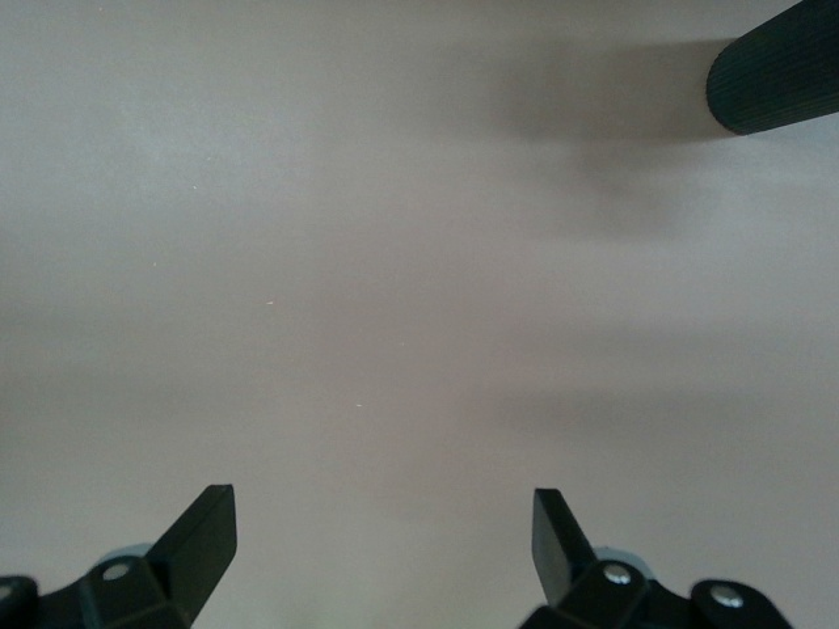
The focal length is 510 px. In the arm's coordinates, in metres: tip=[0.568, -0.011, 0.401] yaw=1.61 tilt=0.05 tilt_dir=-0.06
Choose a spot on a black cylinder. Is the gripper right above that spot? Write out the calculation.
Black cylinder: pixel (774, 79)
Where the gripper would land: (411, 311)
Offset right in the image ≈ 0.292 m
Offset up in the image ≈ 0.205 m
Image right, in the arm's axes = (cos(yaw), sin(yaw)) = (cos(1.61), sin(1.61)) = (-0.039, 0.999)
Image up, in the arm's axes = (-sin(yaw), cos(yaw)) = (-0.999, -0.039)
Move = offset right · image right + offset up · image up = 0.292 · (-0.039, 0.999) + 0.205 · (-0.999, -0.039) = (-0.216, 0.284) m
Goal = tip + move = (0.568, -0.011) + (-0.216, 0.284) = (0.352, 0.273) m
Distance to move = √((-0.216)² + 0.284²) = 0.357 m
Lined up (within 0.02 m)? 0.357 ≥ 0.02, so no
